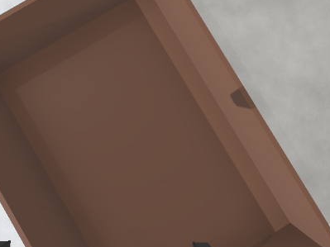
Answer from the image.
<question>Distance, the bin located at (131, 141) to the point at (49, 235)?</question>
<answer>about 9.8 cm</answer>
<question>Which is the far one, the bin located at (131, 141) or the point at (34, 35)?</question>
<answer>the bin located at (131, 141)</answer>
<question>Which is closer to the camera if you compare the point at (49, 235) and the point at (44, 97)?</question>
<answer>the point at (49, 235)</answer>
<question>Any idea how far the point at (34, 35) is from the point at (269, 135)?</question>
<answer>about 19.4 cm</answer>
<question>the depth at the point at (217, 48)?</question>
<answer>about 18.9 cm</answer>
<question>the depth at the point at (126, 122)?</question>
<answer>about 26.4 cm</answer>
